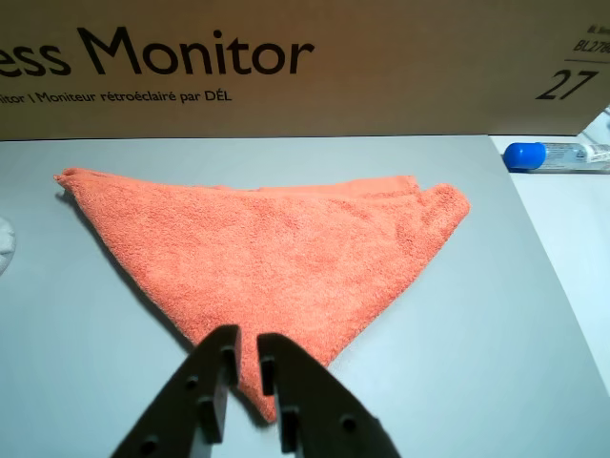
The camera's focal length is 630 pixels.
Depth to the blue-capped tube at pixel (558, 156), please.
33.5 centimeters
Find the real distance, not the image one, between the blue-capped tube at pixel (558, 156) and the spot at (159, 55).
21.5 centimeters
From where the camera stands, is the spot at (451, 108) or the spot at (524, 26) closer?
the spot at (524, 26)
